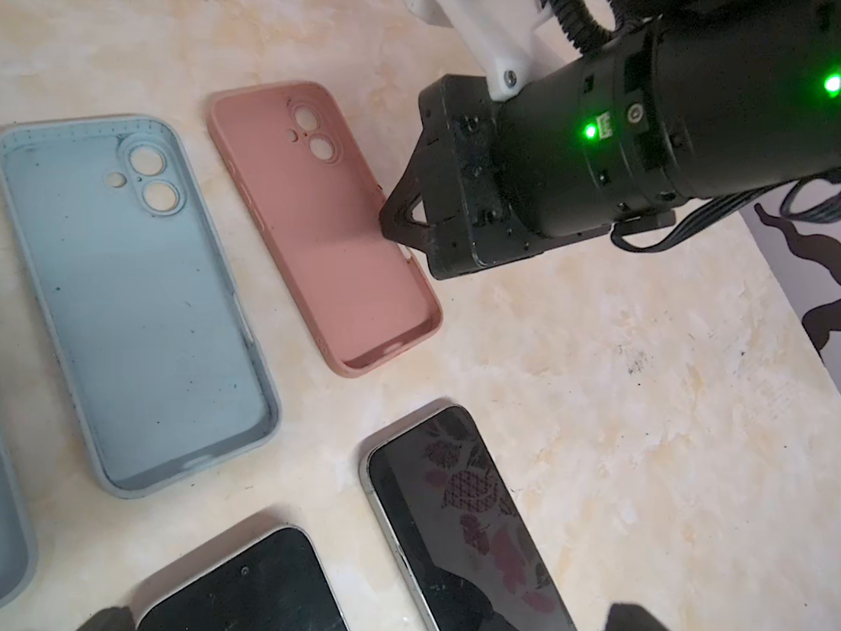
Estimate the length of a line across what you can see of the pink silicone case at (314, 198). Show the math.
Physical span ≈ 15.9 cm
Edges: (256, 86), (395, 356)
Span in the image = √((395 − 256)² + (356 − 86)²) = 304 px
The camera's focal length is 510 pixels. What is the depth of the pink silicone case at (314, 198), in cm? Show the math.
Distance from the camera = focal length × physical span ÷ span in the image = 510 × 15.9 ÷ 304 = 26.7 cm
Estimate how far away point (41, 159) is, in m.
0.218
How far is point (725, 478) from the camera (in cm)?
36.1
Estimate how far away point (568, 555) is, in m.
0.280
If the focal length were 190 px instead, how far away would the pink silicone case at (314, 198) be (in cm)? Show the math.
Distance from the camera = focal length × physical span ÷ span in the image = 190 × 15.9 ÷ 304 = 9.9 cm
